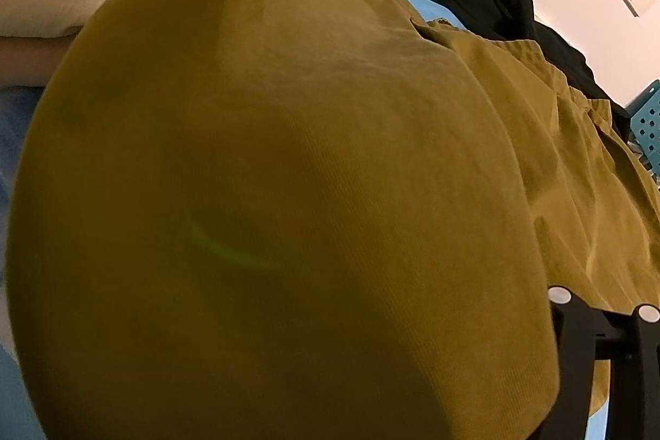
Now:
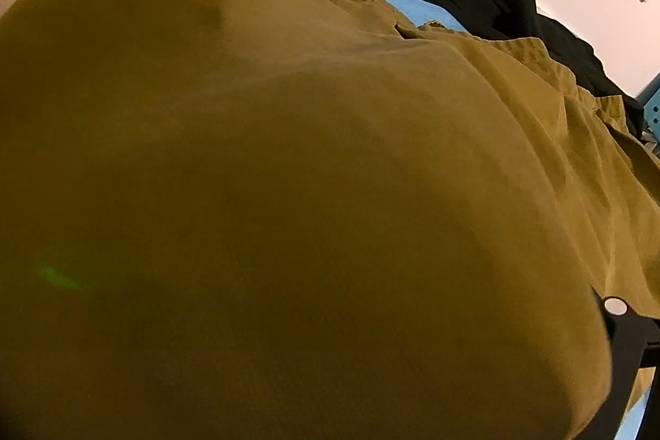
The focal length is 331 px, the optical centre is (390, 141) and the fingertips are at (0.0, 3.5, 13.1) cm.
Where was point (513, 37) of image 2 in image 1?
[512, 39]
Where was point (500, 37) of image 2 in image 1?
[500, 39]
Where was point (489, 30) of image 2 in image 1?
[491, 33]
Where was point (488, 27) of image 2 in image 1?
[490, 30]
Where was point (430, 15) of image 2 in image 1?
[438, 14]
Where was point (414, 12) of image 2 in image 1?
[425, 9]
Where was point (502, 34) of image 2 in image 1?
[502, 37]
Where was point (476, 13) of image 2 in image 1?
[480, 16]
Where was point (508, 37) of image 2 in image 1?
[507, 39]
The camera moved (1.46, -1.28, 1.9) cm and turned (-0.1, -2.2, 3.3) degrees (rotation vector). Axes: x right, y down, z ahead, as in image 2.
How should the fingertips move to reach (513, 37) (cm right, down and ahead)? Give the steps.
Match in image 1: (512, 39)
Lens distortion: too large to triangulate
Depth: about 31.0 cm
Right of the camera: about 12.6 cm
Down from the camera: about -10.7 cm
Offset = (right, down, depth) - fingertips = (12.6, -10.7, 31.0) - (0.0, 3.5, 13.1) = (12.6, -14.2, 17.9) cm
Between the fingers? no
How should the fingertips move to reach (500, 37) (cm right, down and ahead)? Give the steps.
Match in image 1: (500, 39)
Lens distortion: small
Corrected for the turn = (500, 39) rotated by (0.1, 2.2, -3.3) degrees = (508, 30)
Parallax in x = 508 - 500 = 8 px, too small to triangulate
Depth: about 30.5 cm
Right of the camera: about 11.0 cm
Down from the camera: about -10.3 cm
Offset = (right, down, depth) - fingertips = (11.0, -10.3, 30.5) - (0.0, 3.5, 13.1) = (11.0, -13.8, 17.4) cm
Between the fingers? no
